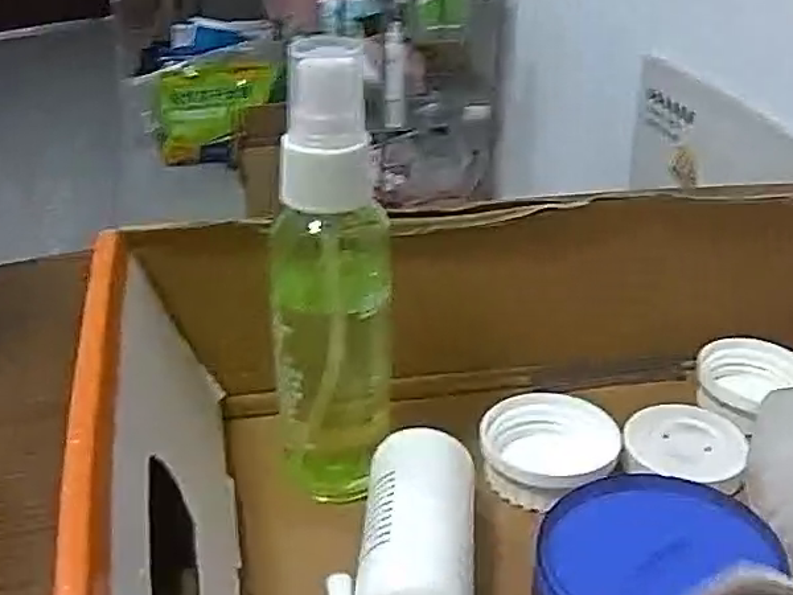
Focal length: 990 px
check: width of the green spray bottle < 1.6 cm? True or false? False
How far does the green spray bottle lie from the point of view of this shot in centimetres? 24.1
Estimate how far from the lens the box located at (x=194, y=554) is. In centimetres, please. 22.5
